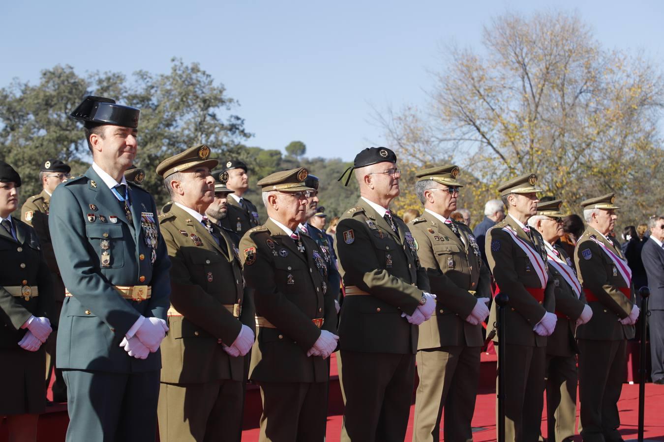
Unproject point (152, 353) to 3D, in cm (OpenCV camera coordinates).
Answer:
(-81, 60, 349)

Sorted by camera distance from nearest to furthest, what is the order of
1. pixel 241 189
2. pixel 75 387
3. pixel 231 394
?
pixel 75 387 → pixel 231 394 → pixel 241 189

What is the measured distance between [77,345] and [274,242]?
154 cm

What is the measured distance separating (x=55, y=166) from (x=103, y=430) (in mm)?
3955

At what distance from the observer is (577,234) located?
875 cm

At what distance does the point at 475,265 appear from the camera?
5.73 metres

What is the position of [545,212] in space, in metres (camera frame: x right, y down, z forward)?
(1.85, -0.07, 6.68)

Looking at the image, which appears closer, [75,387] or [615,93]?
[75,387]

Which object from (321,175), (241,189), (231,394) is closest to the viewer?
(231,394)

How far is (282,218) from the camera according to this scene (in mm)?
4770

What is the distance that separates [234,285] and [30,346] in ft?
4.12

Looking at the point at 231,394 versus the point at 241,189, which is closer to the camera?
the point at 231,394

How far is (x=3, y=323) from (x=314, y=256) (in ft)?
6.11

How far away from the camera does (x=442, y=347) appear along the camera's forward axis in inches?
215

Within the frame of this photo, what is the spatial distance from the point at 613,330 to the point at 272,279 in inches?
139

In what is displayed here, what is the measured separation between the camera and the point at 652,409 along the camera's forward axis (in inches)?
320

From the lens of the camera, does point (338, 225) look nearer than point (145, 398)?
No

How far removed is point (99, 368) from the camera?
3.29 m

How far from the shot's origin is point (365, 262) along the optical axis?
16.1 feet

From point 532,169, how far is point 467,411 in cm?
1577

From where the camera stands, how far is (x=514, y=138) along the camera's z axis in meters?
21.0

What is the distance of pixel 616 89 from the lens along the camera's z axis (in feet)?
70.0

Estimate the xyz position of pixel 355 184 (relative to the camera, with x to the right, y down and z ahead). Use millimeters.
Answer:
(1413, -2171, 45531)
